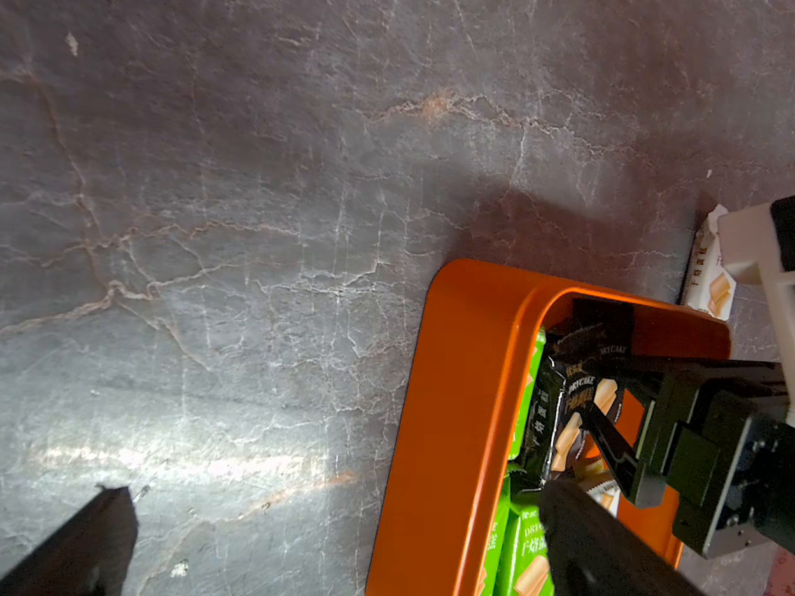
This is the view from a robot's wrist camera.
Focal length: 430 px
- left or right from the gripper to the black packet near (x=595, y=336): right
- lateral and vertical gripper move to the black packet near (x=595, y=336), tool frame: 139 mm to the right, 49 mm down
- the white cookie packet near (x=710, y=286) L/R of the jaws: right
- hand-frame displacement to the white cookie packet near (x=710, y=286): 283 mm to the right, 73 mm down, 221 mm forward
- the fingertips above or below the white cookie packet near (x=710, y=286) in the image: below
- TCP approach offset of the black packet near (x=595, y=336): 127 mm
